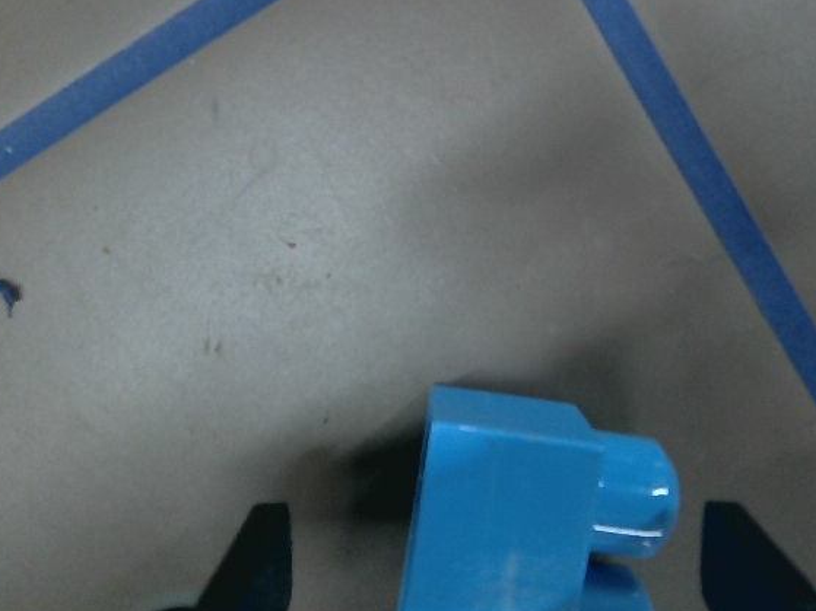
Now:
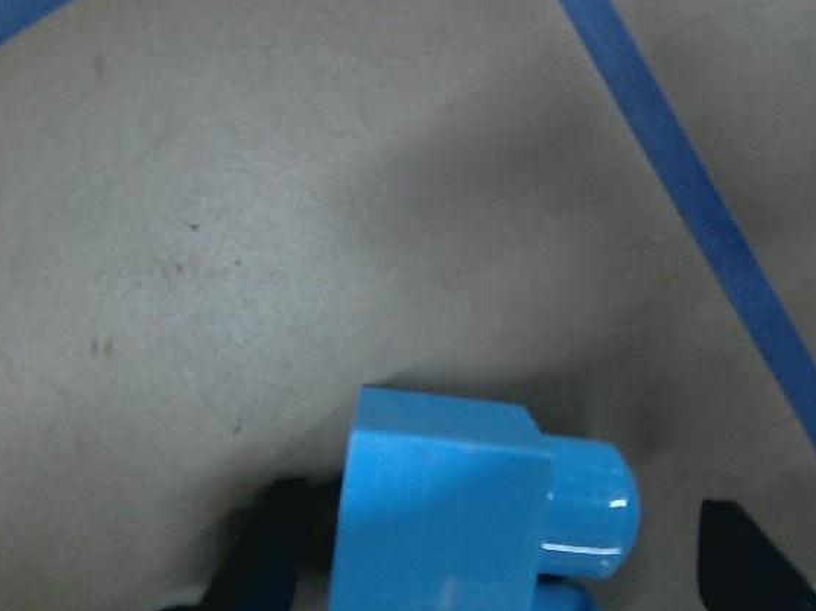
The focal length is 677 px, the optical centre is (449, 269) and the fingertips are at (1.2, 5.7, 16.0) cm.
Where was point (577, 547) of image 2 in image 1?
[623, 529]
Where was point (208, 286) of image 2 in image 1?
[302, 296]
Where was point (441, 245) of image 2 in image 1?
[503, 261]
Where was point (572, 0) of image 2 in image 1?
[606, 20]
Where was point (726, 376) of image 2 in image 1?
[758, 380]
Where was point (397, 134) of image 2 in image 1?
[465, 164]
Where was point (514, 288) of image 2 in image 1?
[566, 298]
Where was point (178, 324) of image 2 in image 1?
[277, 328]
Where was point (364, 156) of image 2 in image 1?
[437, 185]
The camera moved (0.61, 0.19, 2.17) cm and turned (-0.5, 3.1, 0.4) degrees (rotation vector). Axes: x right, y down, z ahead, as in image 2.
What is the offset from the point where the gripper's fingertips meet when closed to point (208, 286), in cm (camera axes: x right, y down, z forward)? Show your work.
In image 1: (302, 296)
Lens distortion: small
Without the rotation = (302, 296) rotated by (0.5, -3.1, -0.4) degrees = (263, 292)
Disparity in x = 263 - 208 = 55 px
Pixels from centre = 263 - 449 = -186 px
Depth = (focal length * move right - pixels from centre * move ahead) / disparity = (677 * 0.61 - (-186) * 2.17) / 55 = (412.97 - (-403.62)) / 55 = 816.59 / 55 = 14.8 cm
Right of the camera = (x - centre x) * depth / focal length = (208 - 449) * 14.8 / 677 = -5.3 cm
Down from the camera = (y - centre y) * depth / focal length = (286 - 269) * 14.8 / 677 = 0.4 cm
Offset = (right, down, depth) - fingertips = (-5.3, 0.4, 14.8) - (1.2, 5.7, 16.0) = (-6.5, -5.3, -1.2) cm
Between the fingers? no
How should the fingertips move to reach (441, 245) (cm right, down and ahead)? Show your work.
In image 1: (503, 261)
Lens distortion: small
Without the rotation = (503, 261) rotated by (0.5, -3.1, -0.4) degrees = (466, 255)
Disparity in x = 466 - 441 = 25 px
Pixels from centre = 466 - 449 = 17 px
Depth = (focal length * move right - pixels from centre * move ahead) / disparity = (677 * 0.61 - 17 * 2.17) / 25 = (412.97 - 36.89) / 25 = 376.08 / 25 = 15.0 cm
Right of the camera = (x - centre x) * depth / focal length = (441 - 449) * 15.0 / 677 = -0.2 cm
Down from the camera = (y - centre y) * depth / focal length = (245 - 269) * 15.0 / 677 = -0.5 cm
Offset = (right, down, depth) - fingertips = (-0.2, -0.5, 15.0) - (1.2, 5.7, 16.0) = (-1.4, -6.2, -1.0) cm
Between the fingers? no
